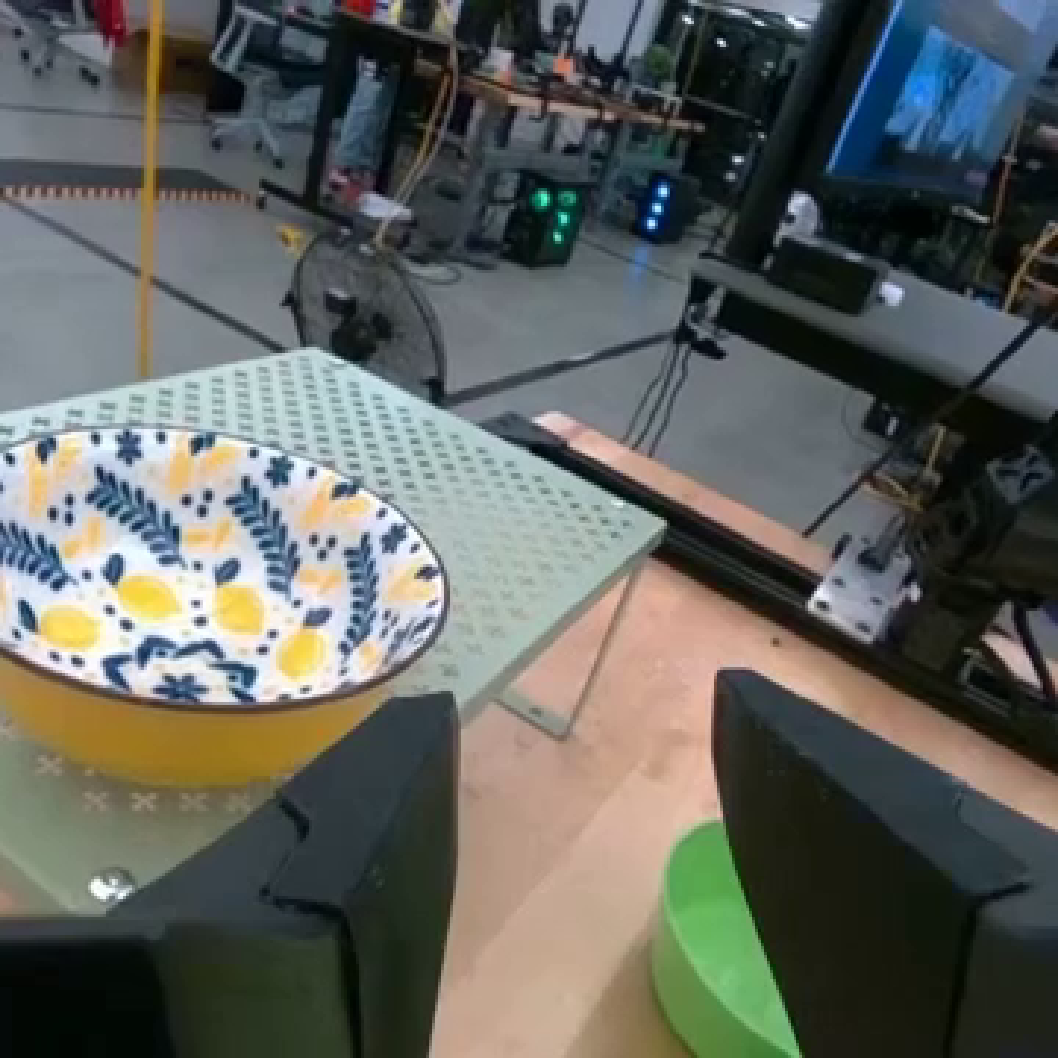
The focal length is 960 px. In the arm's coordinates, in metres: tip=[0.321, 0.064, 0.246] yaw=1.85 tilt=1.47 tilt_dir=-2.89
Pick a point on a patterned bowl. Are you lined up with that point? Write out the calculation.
Patterned bowl: at (192, 592)
Spot straight below the gripper: below the picture
Error right in the picture ≈ -0.070 m
Error up in the picture ≈ 0.150 m
Picture right, in the arm's axes = (cos(yaw), sin(yaw)) = (cos(1.85), sin(1.85)) = (-0.276, 0.961)
Picture up, in the arm's axes = (-sin(yaw), cos(yaw)) = (-0.961, -0.276)
Move = error right * picture right + error up * picture up = -0.070 * (-0.276, 0.961) + 0.150 * (-0.961, -0.276) = (-0.125, -0.109) m
Target = tip + move = (0.321, 0.064) + (-0.125, -0.109) = (0.196, -0.045) m
Distance to move = sqrt((-0.125)^2 + (-0.109)^2) = 0.166 m
Lined up (within 0.02 m)? 0.166 >= 0.02, so no
